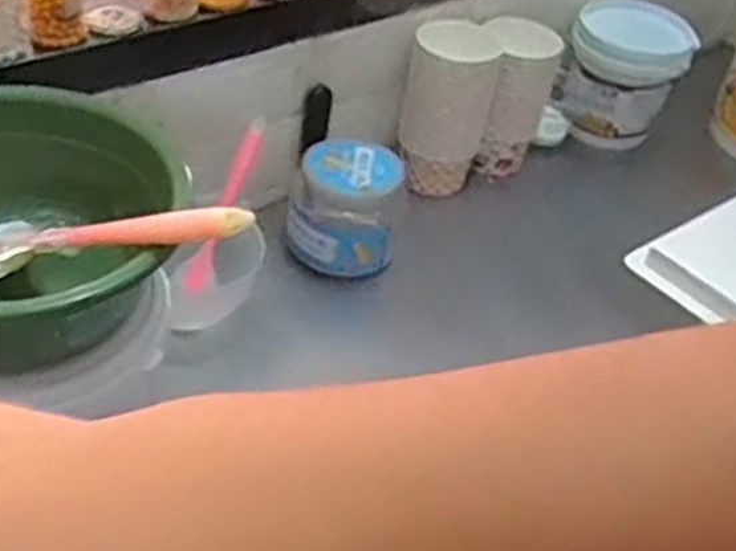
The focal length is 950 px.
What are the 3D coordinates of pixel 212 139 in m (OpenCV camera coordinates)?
(-0.137, -0.120, 0.835)

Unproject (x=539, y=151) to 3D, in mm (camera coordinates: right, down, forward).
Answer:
(189, -137, 1067)

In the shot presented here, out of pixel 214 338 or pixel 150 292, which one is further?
pixel 214 338

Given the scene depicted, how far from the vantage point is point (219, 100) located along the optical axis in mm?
832

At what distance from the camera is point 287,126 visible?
0.89 metres

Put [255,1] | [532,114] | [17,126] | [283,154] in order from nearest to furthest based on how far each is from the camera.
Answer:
[17,126] < [255,1] < [283,154] < [532,114]

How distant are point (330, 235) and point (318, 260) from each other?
3.0cm

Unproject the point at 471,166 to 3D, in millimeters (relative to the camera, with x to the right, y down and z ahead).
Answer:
(108, -114, 1001)

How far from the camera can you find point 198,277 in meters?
0.80

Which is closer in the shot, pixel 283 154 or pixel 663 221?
pixel 283 154

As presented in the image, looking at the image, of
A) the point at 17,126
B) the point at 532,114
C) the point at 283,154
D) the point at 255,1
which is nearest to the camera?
the point at 17,126

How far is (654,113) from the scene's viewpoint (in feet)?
3.52

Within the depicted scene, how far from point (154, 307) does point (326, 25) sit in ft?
1.40

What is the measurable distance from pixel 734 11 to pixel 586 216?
42.5 centimetres

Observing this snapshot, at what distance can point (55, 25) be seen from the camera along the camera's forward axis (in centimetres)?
68.0

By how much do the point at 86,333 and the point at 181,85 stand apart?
10.34 inches

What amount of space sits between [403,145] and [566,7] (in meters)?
0.24

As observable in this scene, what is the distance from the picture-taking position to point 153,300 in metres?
0.67

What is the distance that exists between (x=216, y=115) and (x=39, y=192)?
8.59 inches

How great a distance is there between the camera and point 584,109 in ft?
3.57

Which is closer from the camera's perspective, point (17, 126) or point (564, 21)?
point (17, 126)

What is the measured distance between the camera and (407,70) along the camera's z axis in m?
0.91

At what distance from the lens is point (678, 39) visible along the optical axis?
1.05m
